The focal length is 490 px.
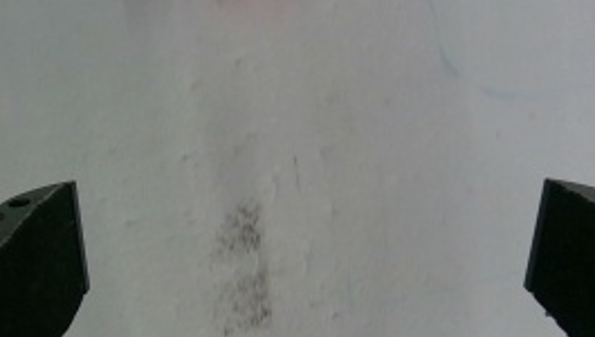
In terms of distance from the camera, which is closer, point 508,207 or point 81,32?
point 81,32

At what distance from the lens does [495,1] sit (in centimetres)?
20.8

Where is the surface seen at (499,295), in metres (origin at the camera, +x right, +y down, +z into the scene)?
(0.087, 0.055, 0.218)

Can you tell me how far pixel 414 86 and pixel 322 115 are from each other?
0.040m

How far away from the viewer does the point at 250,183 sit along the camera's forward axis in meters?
0.198

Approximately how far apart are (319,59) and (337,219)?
6.5cm

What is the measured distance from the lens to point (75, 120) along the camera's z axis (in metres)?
0.186

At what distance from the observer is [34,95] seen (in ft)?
0.600

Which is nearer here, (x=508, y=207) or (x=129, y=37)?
(x=129, y=37)

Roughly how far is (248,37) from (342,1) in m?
0.040

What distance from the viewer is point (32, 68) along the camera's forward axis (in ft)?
0.597

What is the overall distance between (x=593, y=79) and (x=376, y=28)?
3.76 inches

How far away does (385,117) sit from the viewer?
205 mm

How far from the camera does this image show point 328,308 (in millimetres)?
207

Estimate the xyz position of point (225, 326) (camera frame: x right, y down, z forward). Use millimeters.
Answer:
(-30, 67, 201)

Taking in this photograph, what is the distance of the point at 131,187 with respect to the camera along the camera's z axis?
0.191 m

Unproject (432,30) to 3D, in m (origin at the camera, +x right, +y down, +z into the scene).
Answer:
(0.054, -0.056, 0.205)

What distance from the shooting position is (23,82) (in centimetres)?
18.2

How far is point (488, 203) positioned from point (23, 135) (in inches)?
7.58

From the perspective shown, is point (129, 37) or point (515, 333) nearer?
point (129, 37)

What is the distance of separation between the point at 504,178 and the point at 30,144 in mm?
195
